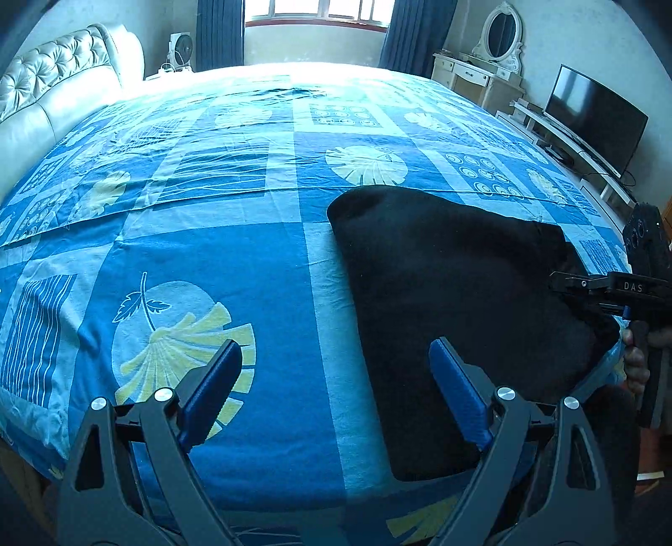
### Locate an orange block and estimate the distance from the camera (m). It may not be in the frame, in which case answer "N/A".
N/A

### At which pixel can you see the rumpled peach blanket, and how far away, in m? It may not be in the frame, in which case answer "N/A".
N/A

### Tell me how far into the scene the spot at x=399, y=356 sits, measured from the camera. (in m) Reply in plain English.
Looking through the camera, the spot at x=399, y=356 is about 0.136 m away.

